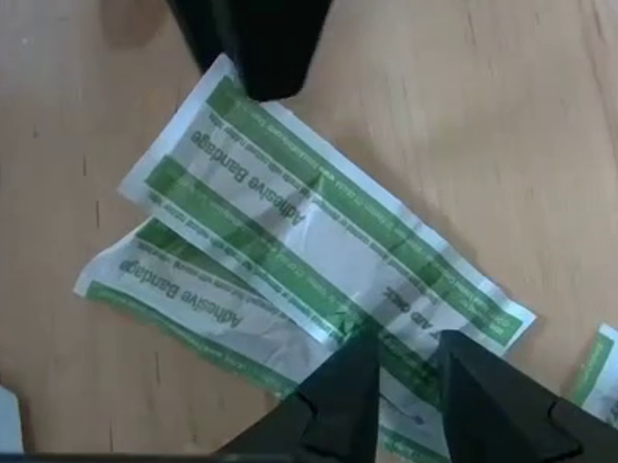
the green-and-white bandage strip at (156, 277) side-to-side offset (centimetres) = left by 5
